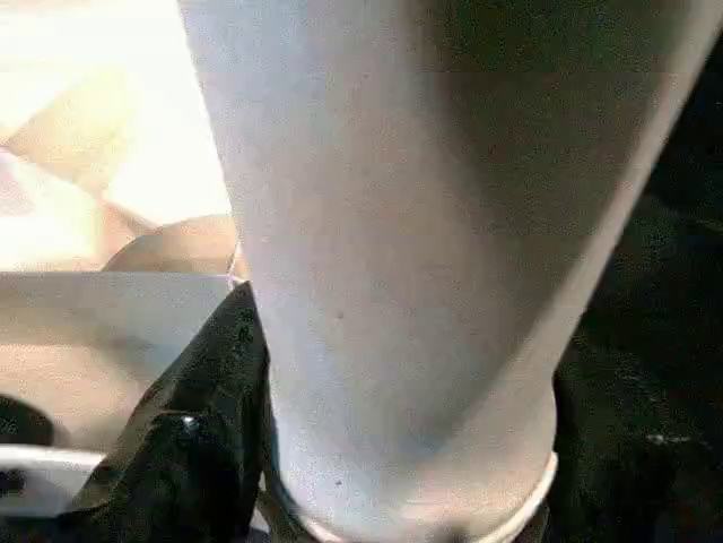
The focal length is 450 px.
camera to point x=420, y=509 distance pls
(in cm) 7.8 centimetres
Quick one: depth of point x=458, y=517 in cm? 7.9 centimetres
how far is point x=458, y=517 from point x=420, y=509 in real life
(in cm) 0.7 centimetres
